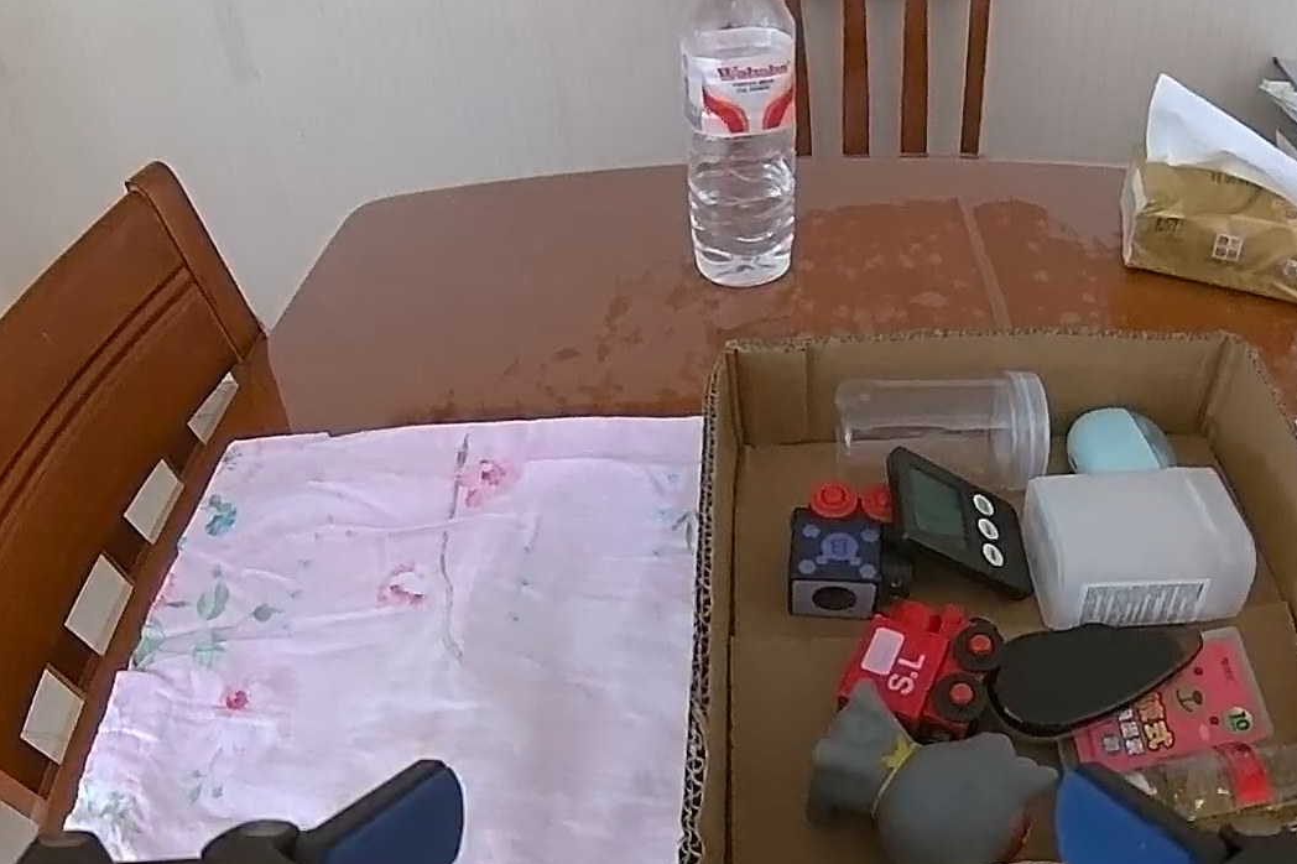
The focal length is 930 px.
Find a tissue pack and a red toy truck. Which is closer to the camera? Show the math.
Tissue pack: at (1207, 225), depth ~ 50.5 cm
Red toy truck: at (926, 661), depth ~ 31.5 cm
Depths: 31.5 < 50.5
Answer: red toy truck
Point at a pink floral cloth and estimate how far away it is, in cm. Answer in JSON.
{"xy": [478, 599], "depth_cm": 39.6}
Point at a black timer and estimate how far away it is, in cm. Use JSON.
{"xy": [946, 516], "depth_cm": 36.3}
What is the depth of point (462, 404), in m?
0.49
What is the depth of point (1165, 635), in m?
0.32
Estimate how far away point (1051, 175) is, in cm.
63.7
